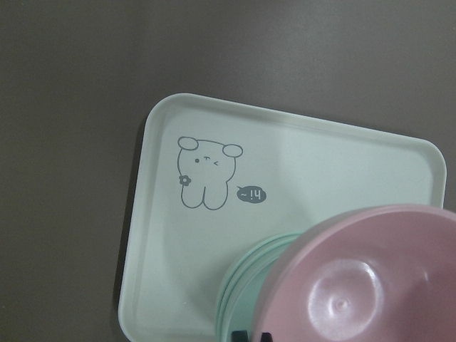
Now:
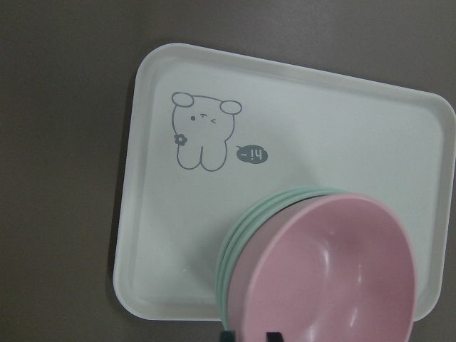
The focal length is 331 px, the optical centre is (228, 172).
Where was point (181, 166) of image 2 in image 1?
[184, 205]
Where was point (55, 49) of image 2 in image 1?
[73, 97]
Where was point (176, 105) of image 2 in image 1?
[181, 149]
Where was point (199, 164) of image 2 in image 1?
[202, 204]
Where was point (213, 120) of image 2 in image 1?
[216, 163]
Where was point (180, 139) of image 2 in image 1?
[184, 180]
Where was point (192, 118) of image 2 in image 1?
[196, 160]
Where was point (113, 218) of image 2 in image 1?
[120, 253]
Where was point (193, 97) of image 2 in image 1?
[198, 141]
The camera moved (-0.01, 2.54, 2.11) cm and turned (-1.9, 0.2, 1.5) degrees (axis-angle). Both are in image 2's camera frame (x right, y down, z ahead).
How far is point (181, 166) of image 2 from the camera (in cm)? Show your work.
In image 1: (184, 205)
Lens distortion: small
Corrected for the turn = (184, 205) rotated by (1.9, -0.2, -1.5) degrees = (184, 195)
Shift in y = 195 − 166 = 29 px
Pixels from centre = 195 − 172 = 23 px
Depth = (focal length × move down − pixels from centre × move ahead) ÷ shift = (331 × 2.54 − 23 × 2.11) ÷ 29 = (840.74 − 48.53) ÷ 29 = 792.21 ÷ 29 = 27.3 cm
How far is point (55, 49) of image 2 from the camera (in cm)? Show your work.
In image 1: (73, 97)
Lens distortion: small
Corrected for the turn = (73, 97) rotated by (1.9, -0.2, -1.5) degrees = (68, 89)
Shift in y = 89 − 49 = 40 px
Pixels from centre = 89 − 172 = -83 px
Depth = (focal length × move down − pixels from centre × move ahead) ÷ shift = (331 × 2.54 − (-83) × 2.11) ÷ 40 = (840.74 − (-175.13)) ÷ 40 = 1015.87 ÷ 40 = 25.4 cm
